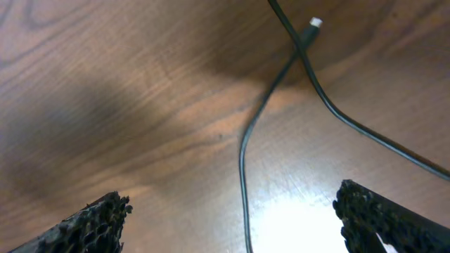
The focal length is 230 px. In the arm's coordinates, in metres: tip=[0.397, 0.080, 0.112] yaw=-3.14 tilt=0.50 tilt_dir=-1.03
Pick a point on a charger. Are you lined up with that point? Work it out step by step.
Charger: at (242, 152)
Going straight down, the gripper lands at: (258, 163)
Error right in the image ≈ -0.015 m
Error up in the image ≈ 0.010 m
Image right, in the arm's axes = (cos(yaw), sin(yaw)) = (cos(-3.14), sin(-3.14)) = (-1.000, -0.002)
Image up, in the arm's axes = (-sin(yaw), cos(yaw)) = (0.002, -1.000)
Move = error right × image right + error up × image up = -0.015 × (-1.000, -0.002) + 0.010 × (0.002, -1.000) = (0.015, -0.010) m
New position = tip + move = (0.397, 0.080) + (0.015, -0.010) = (0.412, 0.070) m
Distance to move = √(0.015² + (-0.010)²) = 0.018 m
Lined up (within 0.02 m)? 0.018 < 0.02, so yes
